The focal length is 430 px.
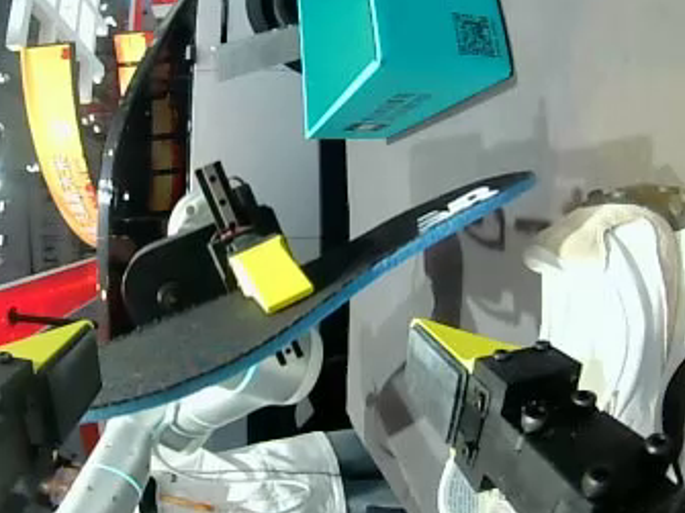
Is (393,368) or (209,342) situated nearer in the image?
(209,342)

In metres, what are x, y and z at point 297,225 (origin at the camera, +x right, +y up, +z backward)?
(-0.275, 0.189, -2.650)

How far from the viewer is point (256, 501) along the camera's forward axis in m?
1.162

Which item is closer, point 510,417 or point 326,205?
point 510,417

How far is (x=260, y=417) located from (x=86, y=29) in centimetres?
652.9

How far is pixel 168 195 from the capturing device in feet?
8.160

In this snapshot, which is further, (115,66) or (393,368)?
(115,66)

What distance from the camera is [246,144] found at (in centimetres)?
249.8

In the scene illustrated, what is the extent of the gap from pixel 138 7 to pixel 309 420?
21.251 ft

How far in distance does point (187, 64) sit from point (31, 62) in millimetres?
4911

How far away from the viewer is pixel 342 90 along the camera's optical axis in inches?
27.00

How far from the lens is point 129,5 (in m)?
5.562

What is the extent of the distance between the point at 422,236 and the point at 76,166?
688.0 cm

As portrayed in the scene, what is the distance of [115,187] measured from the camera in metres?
2.357

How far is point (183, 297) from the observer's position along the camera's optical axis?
261 mm

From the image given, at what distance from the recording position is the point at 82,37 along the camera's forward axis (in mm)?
5428

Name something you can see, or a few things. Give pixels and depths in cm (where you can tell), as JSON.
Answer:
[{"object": "insole", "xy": [309, 305], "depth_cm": 16.2}, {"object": "shoe", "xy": [622, 297]}]

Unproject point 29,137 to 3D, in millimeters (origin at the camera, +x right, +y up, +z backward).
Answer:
(-5003, 1762, -5480)
